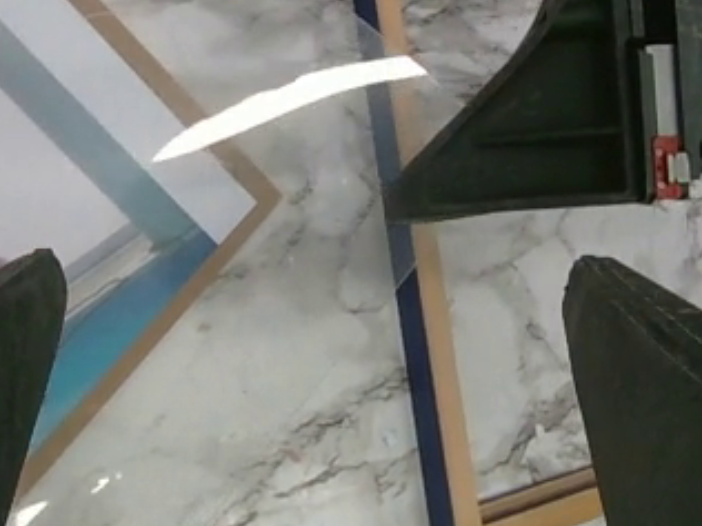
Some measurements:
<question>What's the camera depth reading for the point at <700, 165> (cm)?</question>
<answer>26.3 centimeters.</answer>
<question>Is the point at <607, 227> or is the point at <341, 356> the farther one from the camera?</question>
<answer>The point at <607, 227>.</answer>
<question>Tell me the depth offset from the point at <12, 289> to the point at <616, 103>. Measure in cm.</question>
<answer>14.7 centimeters.</answer>
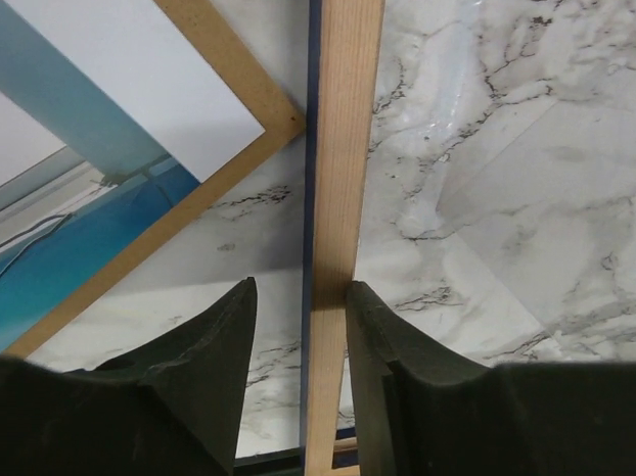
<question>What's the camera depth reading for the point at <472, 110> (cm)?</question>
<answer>13.8 centimeters.</answer>
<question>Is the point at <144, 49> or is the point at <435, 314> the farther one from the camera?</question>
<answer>The point at <435, 314>.</answer>
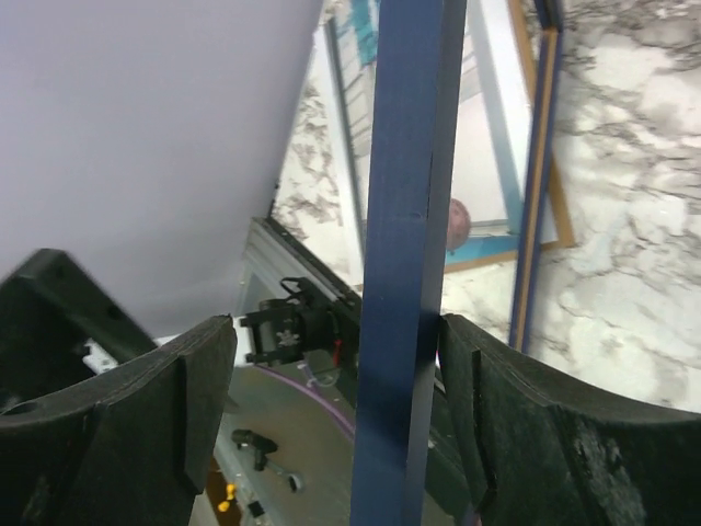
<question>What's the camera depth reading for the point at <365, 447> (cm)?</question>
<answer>14.0 centimeters.</answer>
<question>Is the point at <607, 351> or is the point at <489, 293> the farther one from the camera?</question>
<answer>The point at <489, 293>.</answer>
